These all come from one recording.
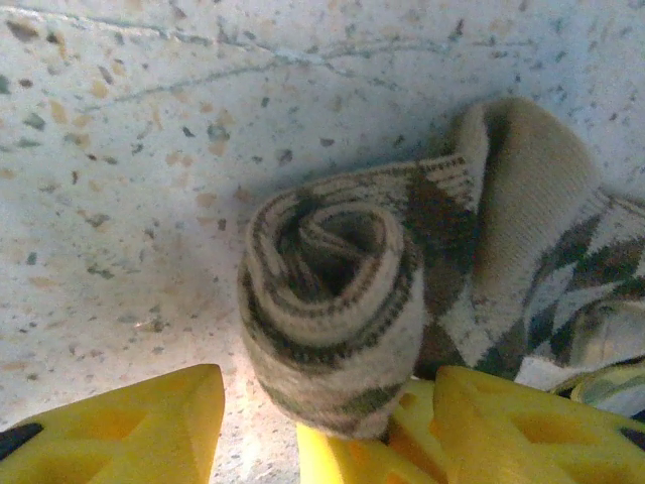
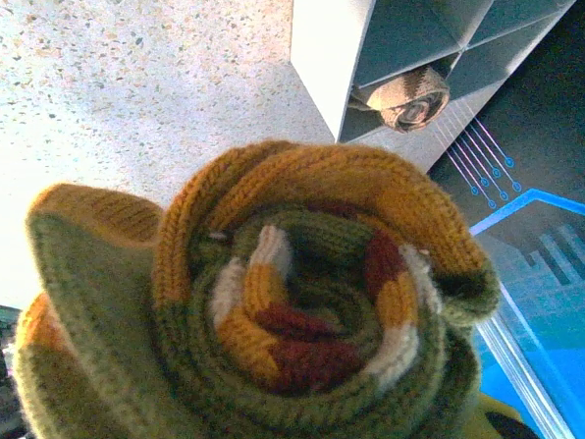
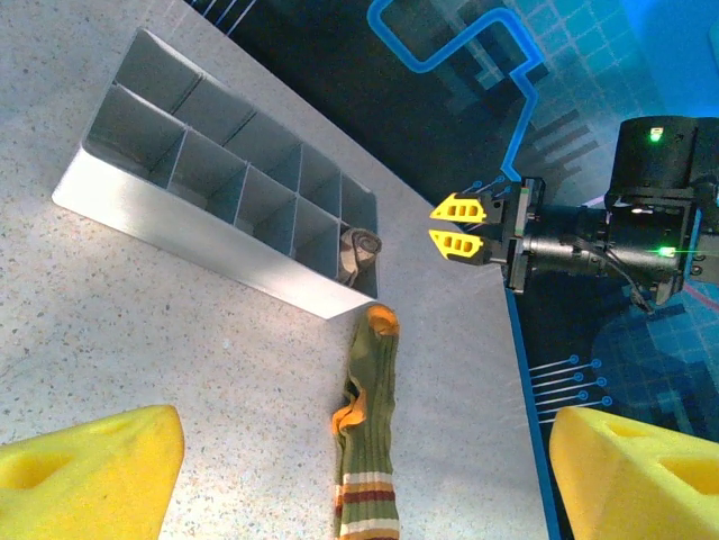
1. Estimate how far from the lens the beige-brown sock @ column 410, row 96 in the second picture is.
23 centimetres
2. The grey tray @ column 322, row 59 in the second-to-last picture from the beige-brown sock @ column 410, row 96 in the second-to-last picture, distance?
6 centimetres
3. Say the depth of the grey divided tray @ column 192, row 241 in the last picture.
39 centimetres
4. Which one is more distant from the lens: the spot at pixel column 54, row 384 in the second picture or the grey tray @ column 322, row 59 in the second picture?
the grey tray @ column 322, row 59 in the second picture
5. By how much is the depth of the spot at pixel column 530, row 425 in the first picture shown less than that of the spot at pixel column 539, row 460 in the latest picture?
74 centimetres
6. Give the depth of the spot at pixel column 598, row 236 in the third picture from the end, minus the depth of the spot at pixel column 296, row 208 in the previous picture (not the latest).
5 centimetres
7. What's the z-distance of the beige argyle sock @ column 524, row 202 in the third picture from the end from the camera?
9 centimetres
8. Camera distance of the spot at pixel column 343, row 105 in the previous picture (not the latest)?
23 centimetres
